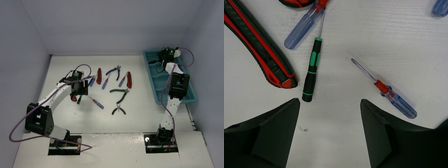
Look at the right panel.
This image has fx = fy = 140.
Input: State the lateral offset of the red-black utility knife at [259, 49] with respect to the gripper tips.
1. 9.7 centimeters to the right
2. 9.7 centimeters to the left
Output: 2. 9.7 centimeters to the left
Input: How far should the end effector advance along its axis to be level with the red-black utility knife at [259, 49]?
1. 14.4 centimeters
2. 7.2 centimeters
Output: 2. 7.2 centimeters
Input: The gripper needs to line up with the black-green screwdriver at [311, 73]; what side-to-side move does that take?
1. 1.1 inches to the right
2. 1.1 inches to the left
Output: 2. 1.1 inches to the left
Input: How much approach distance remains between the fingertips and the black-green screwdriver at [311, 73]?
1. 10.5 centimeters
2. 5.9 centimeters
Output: 2. 5.9 centimeters
